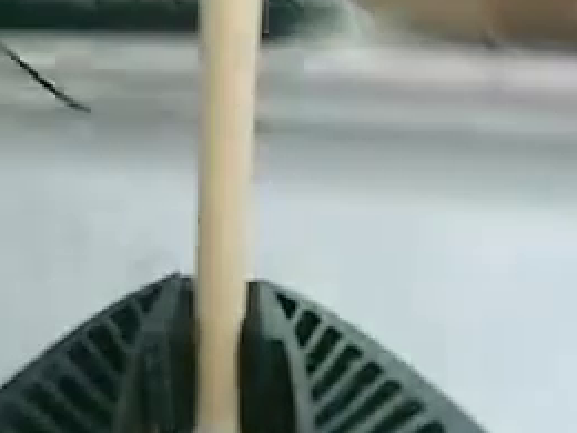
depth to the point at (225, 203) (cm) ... 12
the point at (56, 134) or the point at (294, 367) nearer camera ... point at (294, 367)
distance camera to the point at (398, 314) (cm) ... 49
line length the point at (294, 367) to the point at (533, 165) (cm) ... 35
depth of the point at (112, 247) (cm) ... 55
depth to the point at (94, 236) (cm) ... 55
